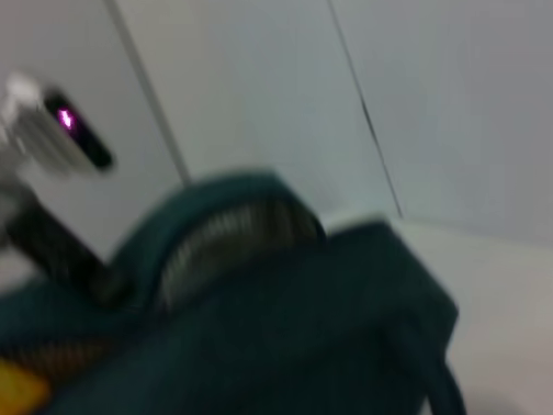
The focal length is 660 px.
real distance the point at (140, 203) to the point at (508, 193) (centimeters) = 101.4
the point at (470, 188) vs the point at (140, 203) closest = point at (470, 188)
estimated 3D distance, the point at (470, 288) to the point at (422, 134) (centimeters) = 16.3
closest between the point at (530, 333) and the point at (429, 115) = point at (530, 333)
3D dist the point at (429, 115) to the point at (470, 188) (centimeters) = 7.9
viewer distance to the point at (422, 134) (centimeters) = 65.3
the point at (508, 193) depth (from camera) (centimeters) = 59.0
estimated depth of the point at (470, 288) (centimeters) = 57.8
